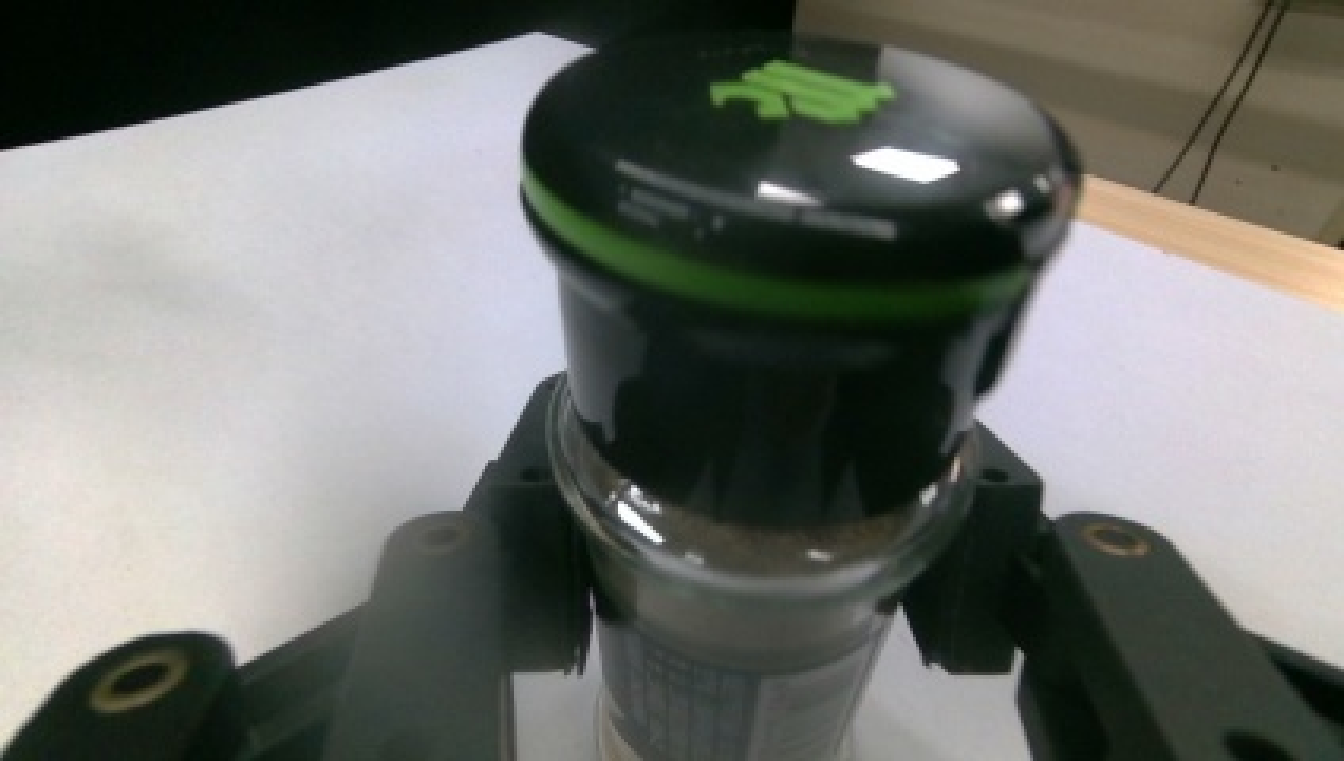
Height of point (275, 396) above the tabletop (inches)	0.0
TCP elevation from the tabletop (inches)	1.7
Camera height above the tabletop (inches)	4.9
